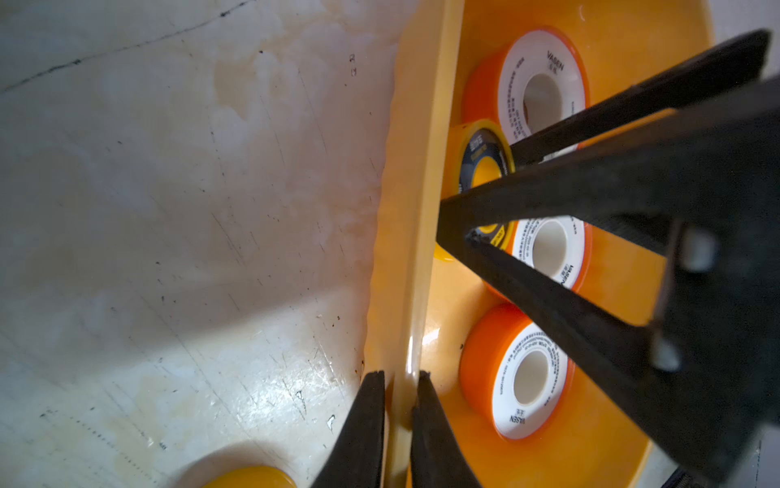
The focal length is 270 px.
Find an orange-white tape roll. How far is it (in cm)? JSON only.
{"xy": [516, 368], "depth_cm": 15.1}
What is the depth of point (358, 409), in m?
0.08
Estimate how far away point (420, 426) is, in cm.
7.0
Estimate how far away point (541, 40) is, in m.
0.13
